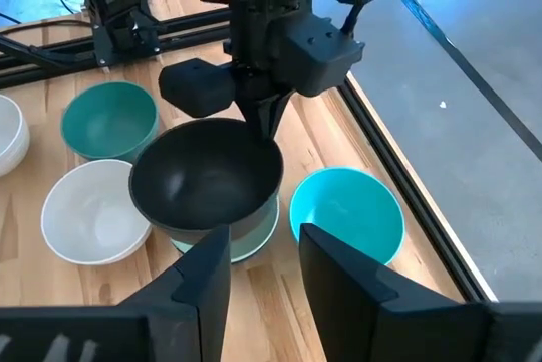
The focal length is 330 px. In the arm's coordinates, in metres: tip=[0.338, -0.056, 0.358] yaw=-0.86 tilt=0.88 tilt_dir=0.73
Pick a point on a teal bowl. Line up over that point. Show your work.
Teal bowl: at (344, 201)
Where the gripper would land: (250, 338)
Error right in the picture ≈ 0.143 m
Error up in the picture ≈ 0.182 m
Picture right, in the arm's axes = (cos(yaw), sin(yaw)) = (cos(-0.86), sin(-0.86)) = (0.652, -0.758)
Picture up, in the arm's axes = (-sin(yaw), cos(yaw)) = (0.758, 0.652)
Move = error right × picture right + error up × picture up = 0.143 × (0.652, -0.758) + 0.182 × (0.758, 0.652) = (0.231, 0.010) m
Goal = tip + move = (0.338, -0.056) + (0.231, 0.010) = (0.569, -0.046) m
Distance to move = √(0.231² + 0.010²) = 0.231 m
Lined up already (within 0.02 m)? 0.231 ≥ 0.02, so no
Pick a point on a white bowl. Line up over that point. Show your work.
White bowl: at (96, 229)
Where the gripper would land: (250, 338)
Error right in the picture ≈ -0.228 m
Error up in the picture ≈ 0.145 m
Picture right, in the arm's axes = (cos(yaw), sin(yaw)) = (cos(-0.86), sin(-0.86)) = (0.652, -0.758)
Picture up, in the arm's axes = (-sin(yaw), cos(yaw)) = (0.758, 0.652)
Move = error right × picture right + error up × picture up = -0.228 × (0.652, -0.758) + 0.145 × (0.758, 0.652) = (-0.039, 0.267) m
Goal = tip + move = (0.338, -0.056) + (-0.039, 0.267) = (0.299, 0.211) m
Distance to move = √((-0.039)² + 0.267²) = 0.270 m
Lined up already (within 0.02 m)? 0.270 ≥ 0.02, so no
